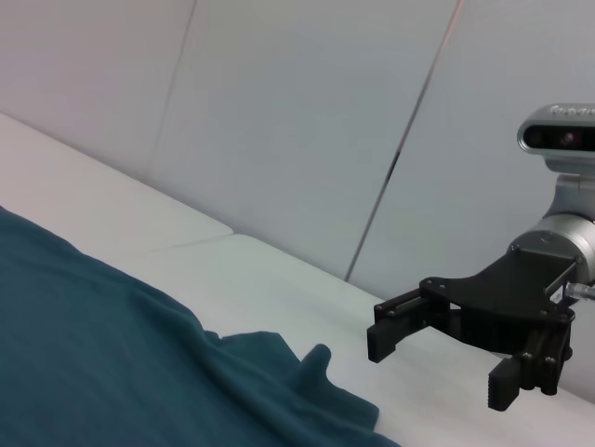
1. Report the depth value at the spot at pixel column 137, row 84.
about 945 mm
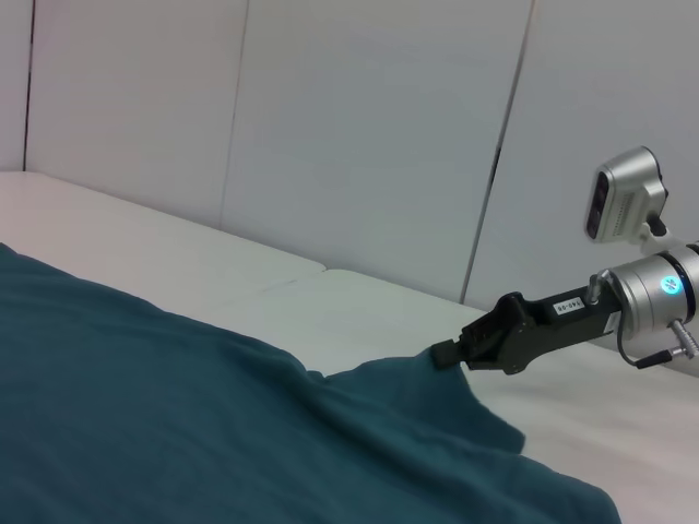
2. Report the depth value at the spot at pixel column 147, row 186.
about 1047 mm
